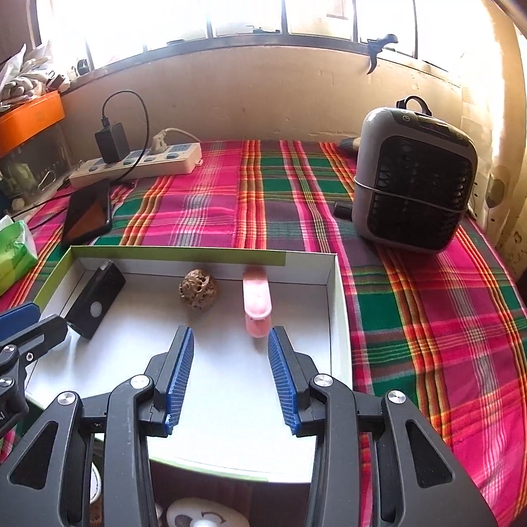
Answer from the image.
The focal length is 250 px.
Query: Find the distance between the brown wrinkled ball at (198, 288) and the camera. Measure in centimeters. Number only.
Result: 17.6
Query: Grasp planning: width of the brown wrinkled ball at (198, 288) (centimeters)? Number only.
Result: 2.8
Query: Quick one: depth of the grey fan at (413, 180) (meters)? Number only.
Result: 0.156
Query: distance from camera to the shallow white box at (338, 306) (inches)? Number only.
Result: 6.0
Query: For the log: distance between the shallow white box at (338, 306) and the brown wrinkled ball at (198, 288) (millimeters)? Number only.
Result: 97
